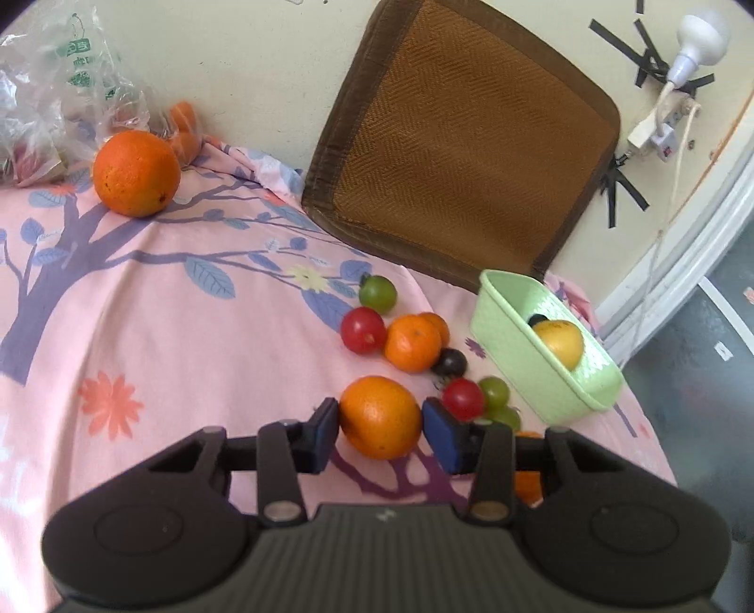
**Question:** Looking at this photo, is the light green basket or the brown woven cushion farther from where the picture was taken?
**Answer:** The brown woven cushion

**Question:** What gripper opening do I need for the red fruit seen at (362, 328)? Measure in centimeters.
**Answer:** 2.8 cm

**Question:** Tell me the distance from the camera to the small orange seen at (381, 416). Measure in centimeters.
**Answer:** 13.3 cm

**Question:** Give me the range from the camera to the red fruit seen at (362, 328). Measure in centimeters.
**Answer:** 21.2 cm

